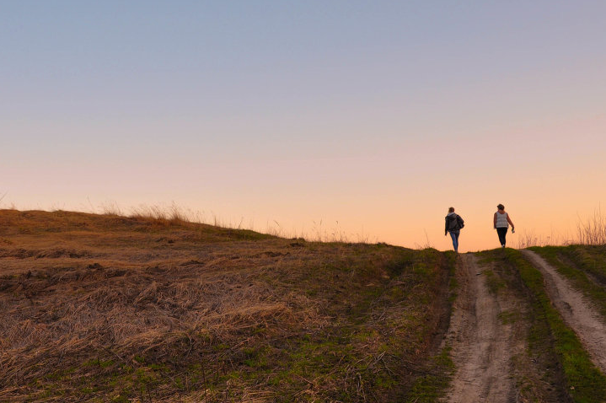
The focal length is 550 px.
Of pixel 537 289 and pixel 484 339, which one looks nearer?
pixel 484 339

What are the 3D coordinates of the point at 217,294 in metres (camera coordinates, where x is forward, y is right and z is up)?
(14.83, -2.28, -2.45)

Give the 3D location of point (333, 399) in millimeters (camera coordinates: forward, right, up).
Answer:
(8442, 442, -2906)

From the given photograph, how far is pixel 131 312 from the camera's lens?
13236mm

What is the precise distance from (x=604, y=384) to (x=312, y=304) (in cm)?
694

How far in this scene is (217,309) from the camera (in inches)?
519

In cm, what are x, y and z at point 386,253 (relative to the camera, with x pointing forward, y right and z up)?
(2155, 319, -197)

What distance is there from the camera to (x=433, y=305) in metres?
14.8

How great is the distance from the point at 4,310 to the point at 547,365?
12799 mm

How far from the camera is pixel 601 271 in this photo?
1690 centimetres

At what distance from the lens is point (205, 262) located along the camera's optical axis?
65.8ft

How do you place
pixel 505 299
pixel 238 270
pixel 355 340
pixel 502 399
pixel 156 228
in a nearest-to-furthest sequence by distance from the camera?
pixel 502 399
pixel 355 340
pixel 505 299
pixel 238 270
pixel 156 228

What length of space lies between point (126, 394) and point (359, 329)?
5207 millimetres

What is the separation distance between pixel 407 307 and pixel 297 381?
5.83 metres

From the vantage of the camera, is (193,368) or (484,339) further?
(484,339)

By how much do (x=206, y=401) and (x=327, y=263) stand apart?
426 inches

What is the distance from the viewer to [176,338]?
11084 mm

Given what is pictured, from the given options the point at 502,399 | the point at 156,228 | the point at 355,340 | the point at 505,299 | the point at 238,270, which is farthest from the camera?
the point at 156,228

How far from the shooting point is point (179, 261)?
20382 millimetres

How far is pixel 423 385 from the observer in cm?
936

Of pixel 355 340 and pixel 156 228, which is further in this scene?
pixel 156 228

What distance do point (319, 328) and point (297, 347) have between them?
144 cm

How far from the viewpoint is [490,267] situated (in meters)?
19.9
